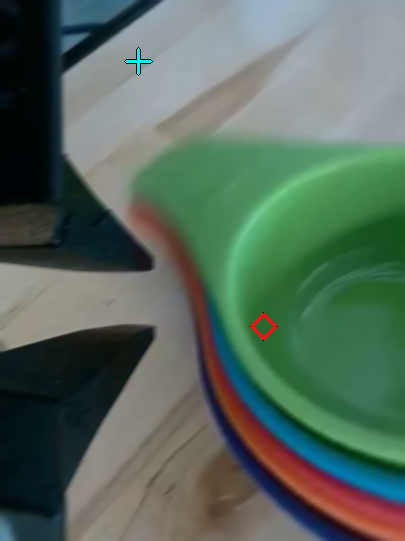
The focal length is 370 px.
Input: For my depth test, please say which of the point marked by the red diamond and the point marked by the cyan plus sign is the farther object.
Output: point marked by the cyan plus sign
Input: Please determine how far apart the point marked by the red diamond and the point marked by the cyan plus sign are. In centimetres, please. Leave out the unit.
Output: 20.5
